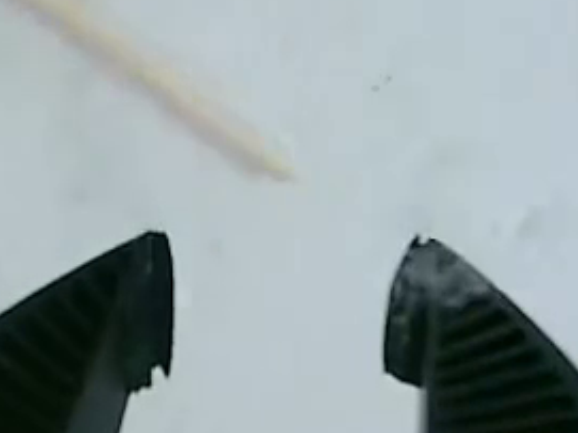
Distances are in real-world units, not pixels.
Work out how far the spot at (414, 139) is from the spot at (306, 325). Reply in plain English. Somewhere around 2.3 in.
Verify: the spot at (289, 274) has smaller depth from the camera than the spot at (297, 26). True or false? False.
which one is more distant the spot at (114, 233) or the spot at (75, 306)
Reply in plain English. the spot at (114, 233)
